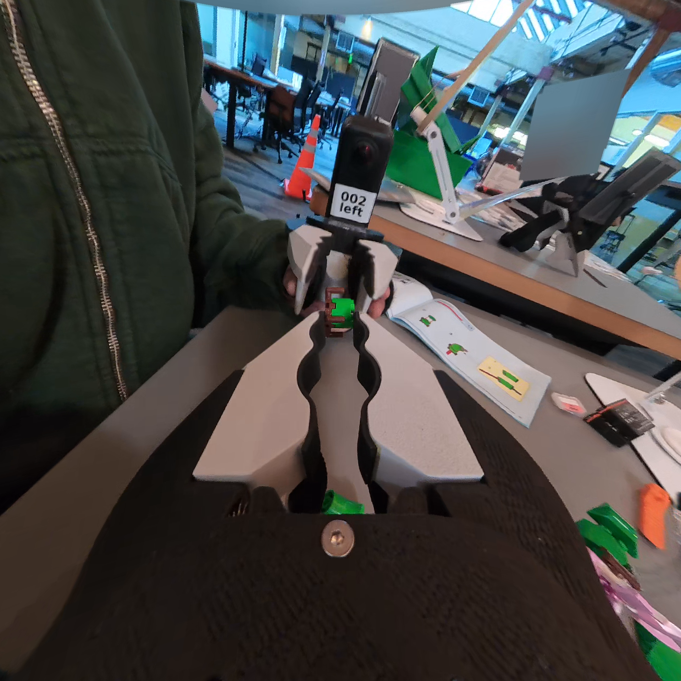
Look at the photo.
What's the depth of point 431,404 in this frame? It's roughly 8.2 centimeters from the lens.
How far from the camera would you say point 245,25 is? Somewhere near 436.3 centimeters.
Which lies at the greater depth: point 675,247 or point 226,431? It would be point 675,247.
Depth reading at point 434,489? Approximately 6.2 centimeters.
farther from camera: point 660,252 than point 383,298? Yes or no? Yes
